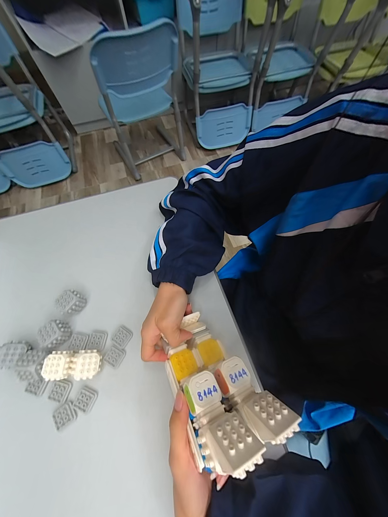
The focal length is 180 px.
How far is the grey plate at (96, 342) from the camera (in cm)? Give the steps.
Edges: (98, 330), (94, 349)
True span ≈ 3.2 cm
Apparent span = √((98 - 94)² + (349 - 330)²) = 19 px
Depth = focal length × true span / apparent span = 180 × 3.2 / 19 = 30.3 cm
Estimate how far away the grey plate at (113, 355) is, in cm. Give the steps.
Edges: (123, 349), (113, 368)
True span ≈ 3.4 cm
Apparent span = √((123 - 113)² + (368 - 349)²) = 21 px
Depth = focal length × true span / apparent span = 180 × 3.4 / 21 = 29.1 cm
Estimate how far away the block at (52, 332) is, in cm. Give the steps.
Edges: (37, 334), (71, 334)
True span ≈ 5.5 cm
Apparent span = 71 - 37 = 34 px
Depth = focal length × true span / apparent span = 180 × 5.5 / 34 = 29.1 cm
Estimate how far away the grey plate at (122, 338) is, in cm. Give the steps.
Edges: (127, 327), (116, 346)
True span ≈ 3.6 cm
Apparent span = √((127 - 116)² + (346 - 327)²) = 22 px
Depth = focal length × true span / apparent span = 180 × 3.6 / 22 = 29.5 cm
